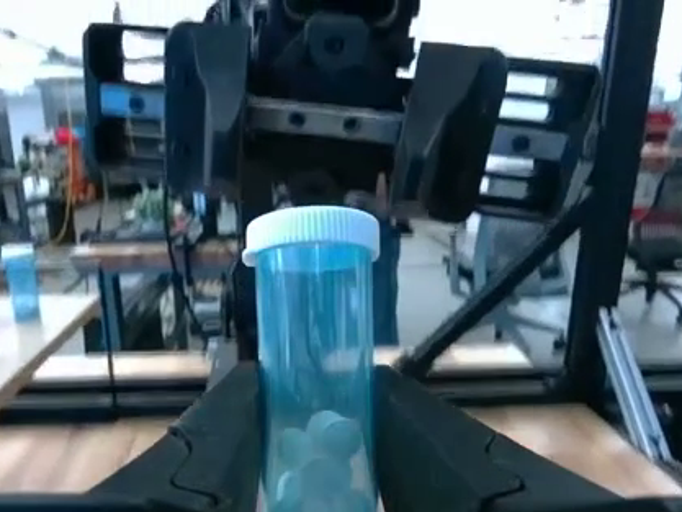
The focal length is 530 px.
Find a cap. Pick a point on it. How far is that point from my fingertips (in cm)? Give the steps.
Where the fingertips would meet: pixel (324, 391), depth ~ 11.0 cm
Cap: pixel (295, 226), depth ~ 9.9 cm
Forward = object depth - fingertip depth = 9.9 - 11.0 = -1.1 cm
Right of the fingertips ~ -0.6 cm
Down from the fingertips ~ -3.3 cm
Total distance = sqrt(forward**2 + right**2 + down**2) = sqrt((-1.1)**2 + (-0.6)**2 + (-3.3)**2) = 3.5 cm
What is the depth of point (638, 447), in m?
0.50
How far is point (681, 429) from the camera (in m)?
0.59
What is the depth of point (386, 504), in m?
0.09
